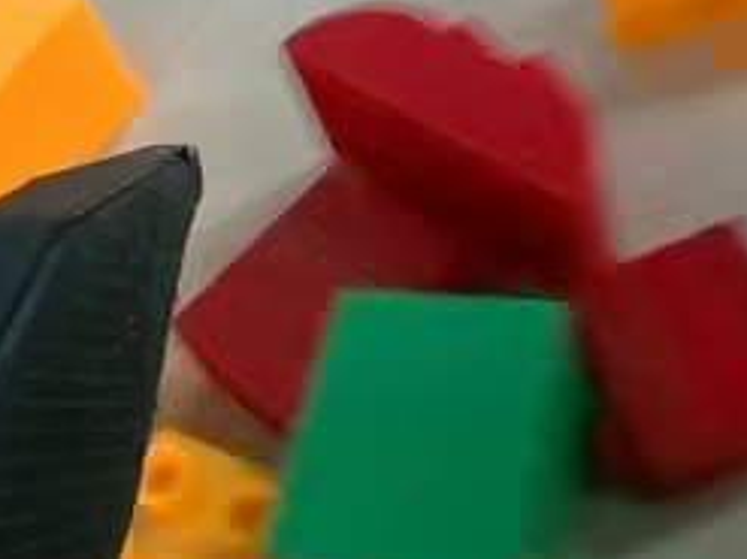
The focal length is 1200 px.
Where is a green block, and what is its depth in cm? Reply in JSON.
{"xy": [433, 451], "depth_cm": 14.3}
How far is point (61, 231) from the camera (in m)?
0.075
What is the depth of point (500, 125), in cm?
17.3
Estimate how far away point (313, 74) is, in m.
0.191
